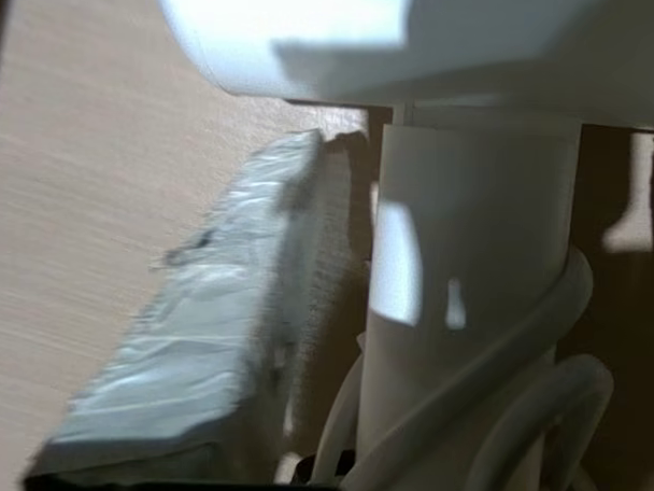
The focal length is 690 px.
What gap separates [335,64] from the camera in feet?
0.323

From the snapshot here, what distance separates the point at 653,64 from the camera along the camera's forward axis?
9.9 cm

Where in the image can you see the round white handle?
[470,236]

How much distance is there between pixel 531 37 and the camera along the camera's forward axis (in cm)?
9.5

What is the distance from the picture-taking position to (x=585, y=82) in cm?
10.1
